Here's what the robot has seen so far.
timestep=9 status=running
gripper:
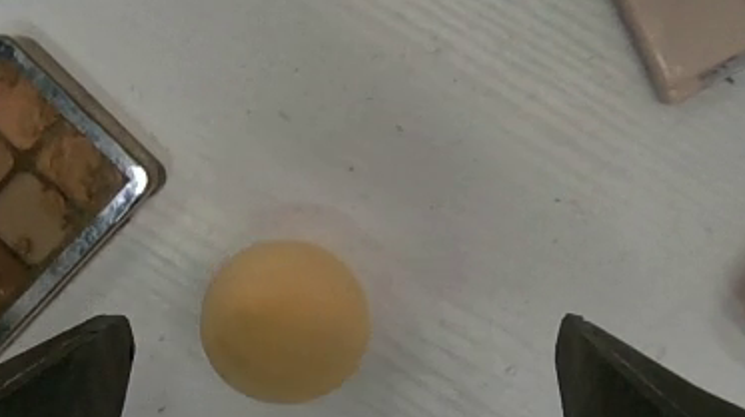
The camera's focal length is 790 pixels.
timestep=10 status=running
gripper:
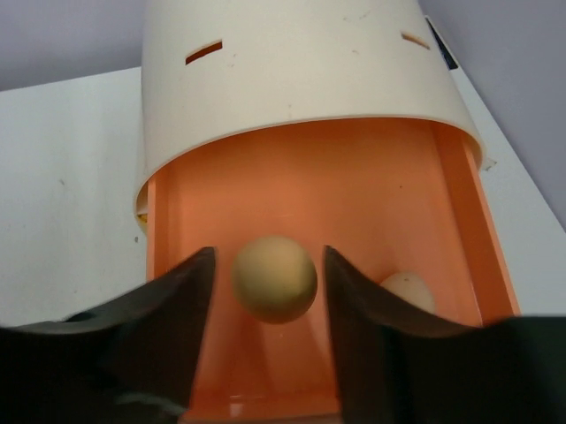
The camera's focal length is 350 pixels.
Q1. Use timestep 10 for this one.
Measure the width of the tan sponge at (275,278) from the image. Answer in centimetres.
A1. 3.6 cm

